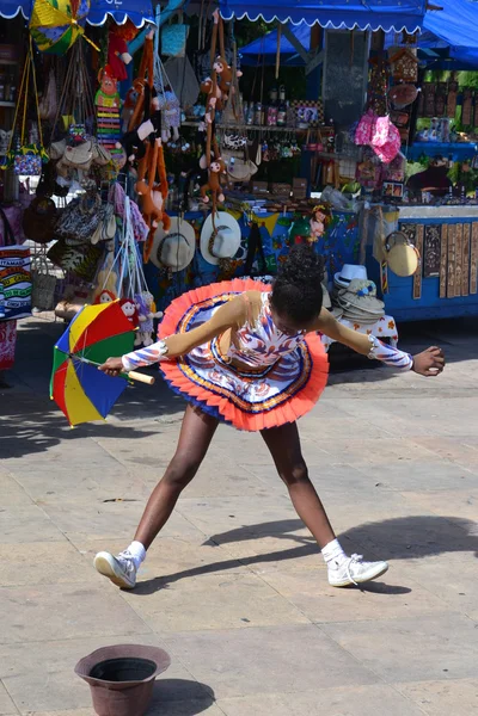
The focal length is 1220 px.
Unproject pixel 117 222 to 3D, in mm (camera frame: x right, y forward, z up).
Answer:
(-925, 9305, 1034)

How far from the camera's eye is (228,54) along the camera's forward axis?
33.6 ft

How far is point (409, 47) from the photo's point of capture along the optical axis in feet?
37.9

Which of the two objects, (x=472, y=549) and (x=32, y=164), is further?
(x=32, y=164)

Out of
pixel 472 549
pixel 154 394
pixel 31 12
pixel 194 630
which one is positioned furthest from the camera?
pixel 154 394

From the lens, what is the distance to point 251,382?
5648 millimetres

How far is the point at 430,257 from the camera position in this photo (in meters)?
12.3

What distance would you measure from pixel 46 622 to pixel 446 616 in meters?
1.76

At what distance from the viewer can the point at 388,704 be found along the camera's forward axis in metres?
4.49

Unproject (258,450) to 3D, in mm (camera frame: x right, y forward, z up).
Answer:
(133, 8203, -622)

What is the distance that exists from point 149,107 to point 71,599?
16.3 ft

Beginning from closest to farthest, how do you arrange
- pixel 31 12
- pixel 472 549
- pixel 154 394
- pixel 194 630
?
1. pixel 194 630
2. pixel 472 549
3. pixel 31 12
4. pixel 154 394

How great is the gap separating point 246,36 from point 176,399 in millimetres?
4450

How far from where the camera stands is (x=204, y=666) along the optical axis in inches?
186

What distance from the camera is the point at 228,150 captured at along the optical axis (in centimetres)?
1055

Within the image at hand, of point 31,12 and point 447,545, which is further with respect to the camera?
point 31,12

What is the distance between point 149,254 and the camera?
983cm

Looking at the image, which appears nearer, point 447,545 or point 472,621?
point 472,621

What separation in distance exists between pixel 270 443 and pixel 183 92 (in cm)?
507

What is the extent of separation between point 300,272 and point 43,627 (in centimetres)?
183

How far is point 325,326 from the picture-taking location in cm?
550

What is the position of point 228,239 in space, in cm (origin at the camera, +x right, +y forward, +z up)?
(-9, 1034, 101)

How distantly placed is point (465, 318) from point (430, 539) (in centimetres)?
777
